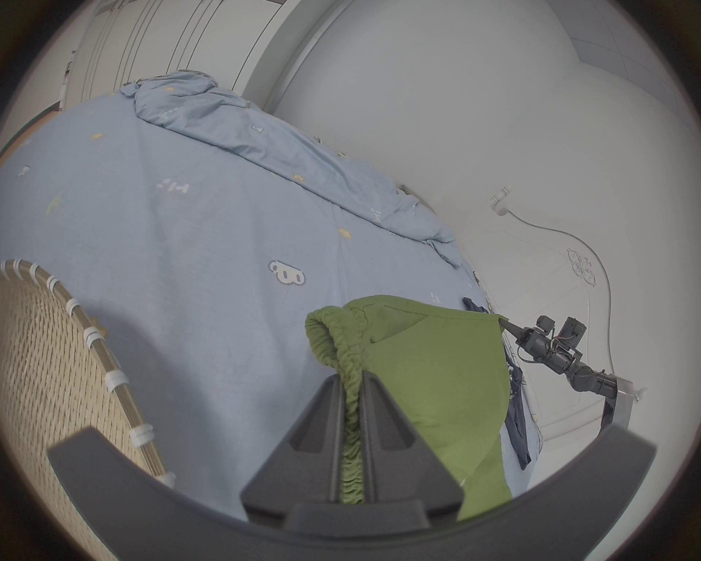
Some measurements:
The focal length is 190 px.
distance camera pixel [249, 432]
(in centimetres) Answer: That's 11.8cm.
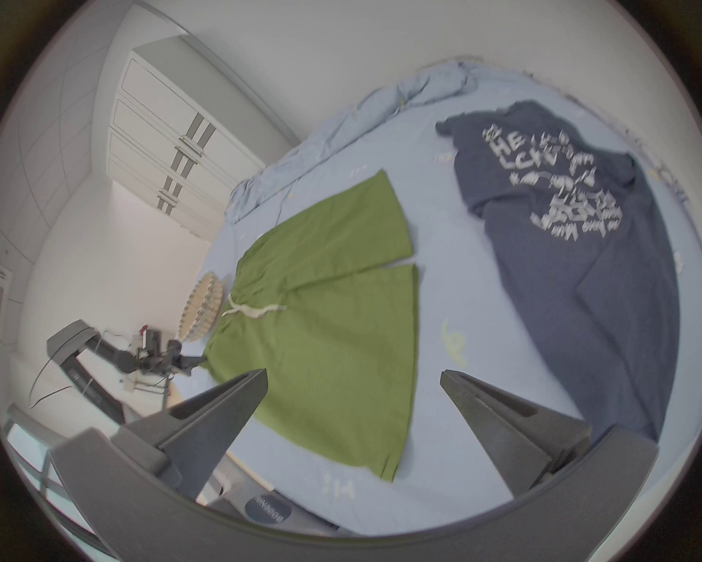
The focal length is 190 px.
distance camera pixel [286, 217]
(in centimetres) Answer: That's 55.3cm.
